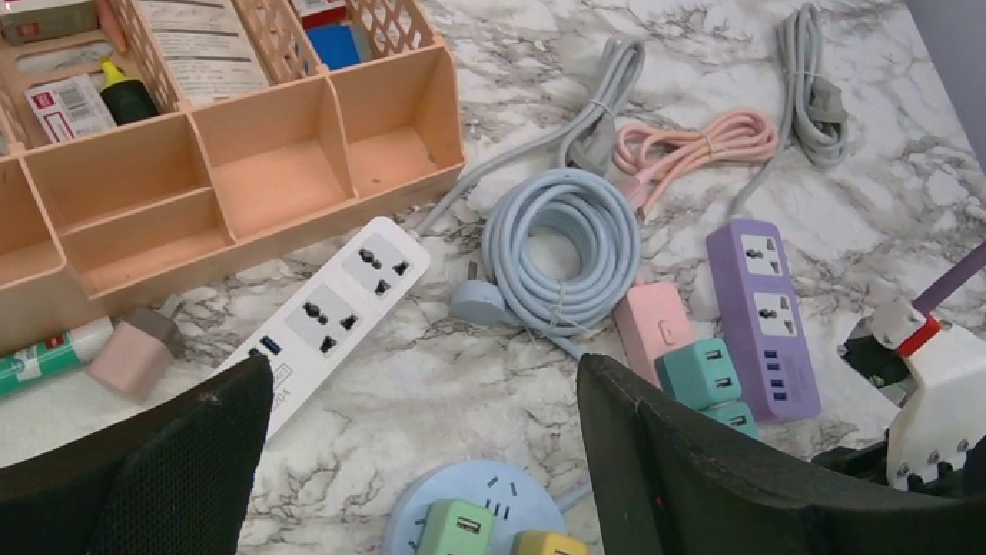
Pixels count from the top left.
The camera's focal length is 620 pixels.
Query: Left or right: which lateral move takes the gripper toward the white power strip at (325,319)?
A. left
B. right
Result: A
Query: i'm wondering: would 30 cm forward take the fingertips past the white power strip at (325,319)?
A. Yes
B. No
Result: A
